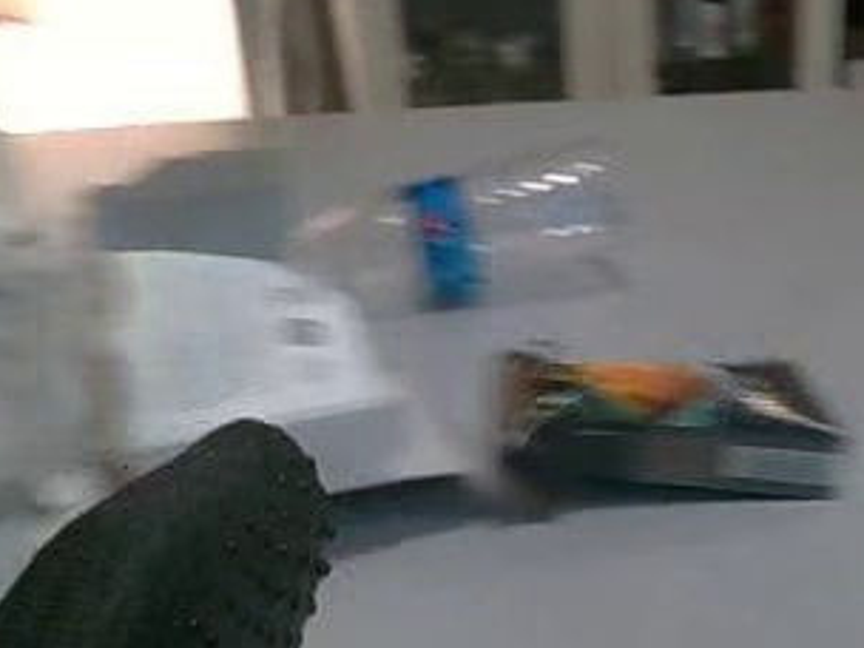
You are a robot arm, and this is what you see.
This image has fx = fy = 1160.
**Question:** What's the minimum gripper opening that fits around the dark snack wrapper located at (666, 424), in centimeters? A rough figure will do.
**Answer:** 4 centimeters

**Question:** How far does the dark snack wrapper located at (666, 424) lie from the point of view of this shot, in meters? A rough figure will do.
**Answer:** 0.31 meters

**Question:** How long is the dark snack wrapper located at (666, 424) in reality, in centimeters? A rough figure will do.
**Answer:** 9 centimeters

